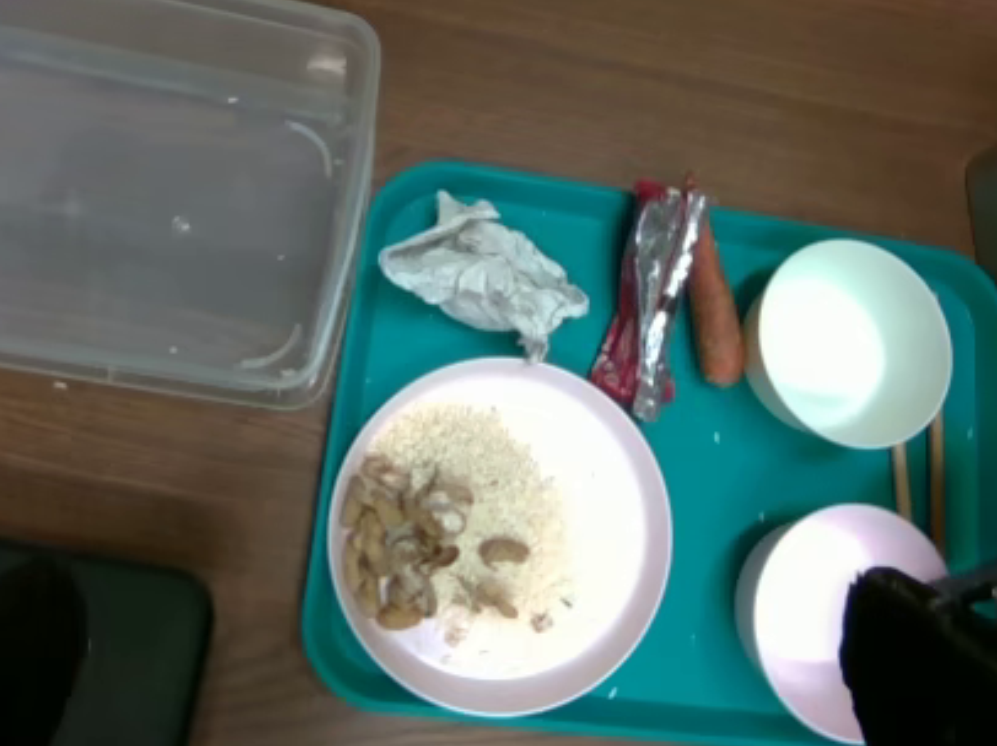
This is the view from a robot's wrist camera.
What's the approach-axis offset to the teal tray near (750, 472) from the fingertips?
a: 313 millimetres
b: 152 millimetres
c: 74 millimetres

a

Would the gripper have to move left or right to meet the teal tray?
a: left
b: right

b

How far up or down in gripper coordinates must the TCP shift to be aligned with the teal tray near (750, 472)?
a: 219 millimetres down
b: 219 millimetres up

a

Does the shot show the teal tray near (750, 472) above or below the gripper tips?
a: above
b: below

a

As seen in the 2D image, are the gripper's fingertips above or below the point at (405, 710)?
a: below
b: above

b

